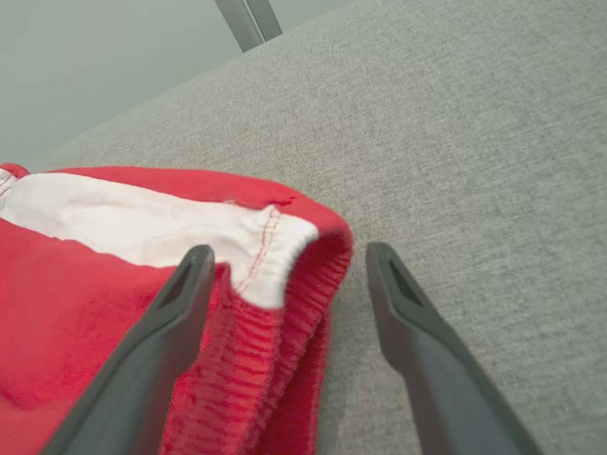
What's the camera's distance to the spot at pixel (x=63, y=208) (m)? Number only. 0.21
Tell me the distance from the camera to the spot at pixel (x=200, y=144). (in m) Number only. 0.23
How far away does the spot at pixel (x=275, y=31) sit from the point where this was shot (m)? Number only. 0.62
